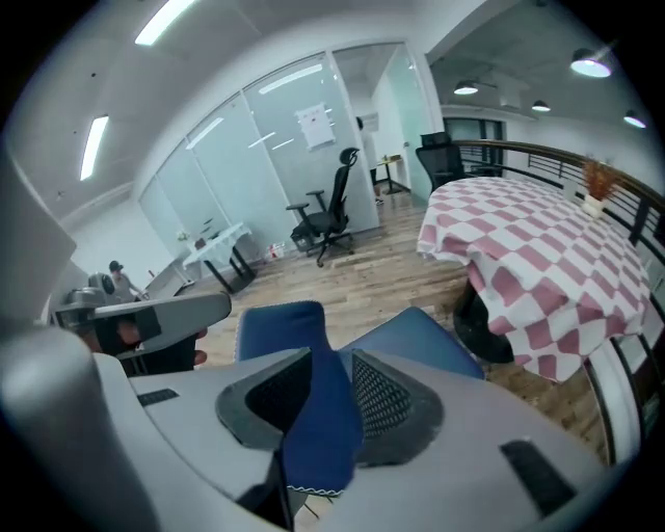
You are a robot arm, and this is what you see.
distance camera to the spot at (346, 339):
1.03 m.
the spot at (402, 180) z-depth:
3.22 m.
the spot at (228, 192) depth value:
1.92 m.
